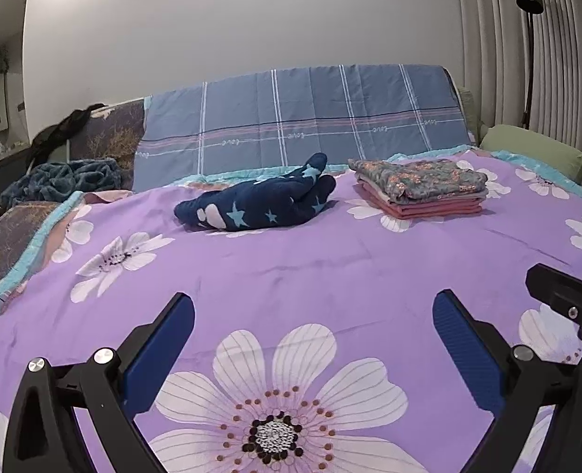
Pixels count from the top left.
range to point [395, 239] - 43.9 centimetres
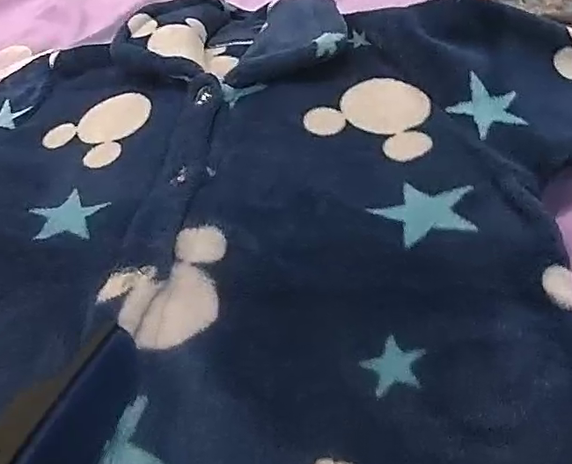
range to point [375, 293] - 24.1 centimetres
